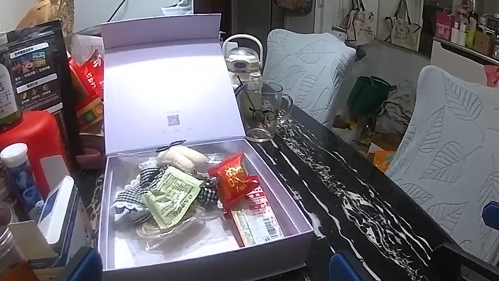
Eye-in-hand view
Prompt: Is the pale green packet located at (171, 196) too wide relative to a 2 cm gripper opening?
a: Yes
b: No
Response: a: Yes

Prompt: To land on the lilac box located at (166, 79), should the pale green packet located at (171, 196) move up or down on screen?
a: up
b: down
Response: a: up

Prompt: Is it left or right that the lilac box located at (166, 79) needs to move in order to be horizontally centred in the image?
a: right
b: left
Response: a: right

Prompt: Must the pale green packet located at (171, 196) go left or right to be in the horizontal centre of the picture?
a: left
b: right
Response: b: right

